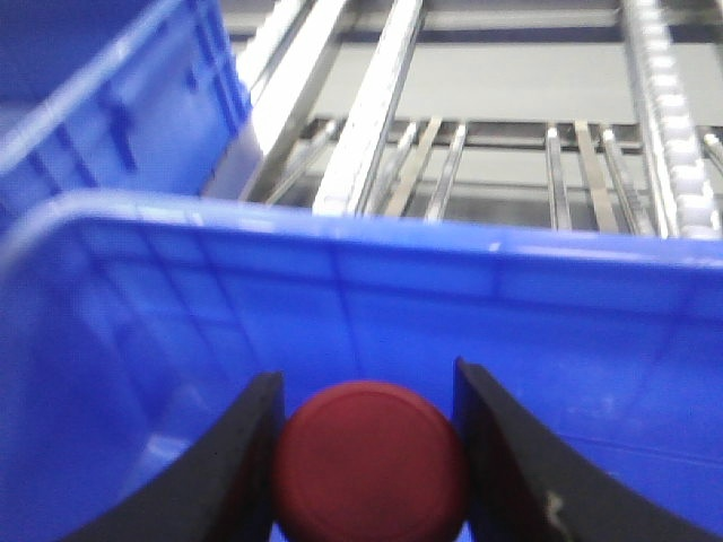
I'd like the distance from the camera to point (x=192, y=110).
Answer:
Approximately 47.4 cm.
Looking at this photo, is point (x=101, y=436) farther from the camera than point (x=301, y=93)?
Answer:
No.
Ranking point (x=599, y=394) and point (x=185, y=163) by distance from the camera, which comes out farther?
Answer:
Point (x=185, y=163) sits farther back.
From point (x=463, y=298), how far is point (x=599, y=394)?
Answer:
Approximately 9.1 cm.
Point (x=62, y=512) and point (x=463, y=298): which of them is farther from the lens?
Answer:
Point (x=62, y=512) lies farther out.
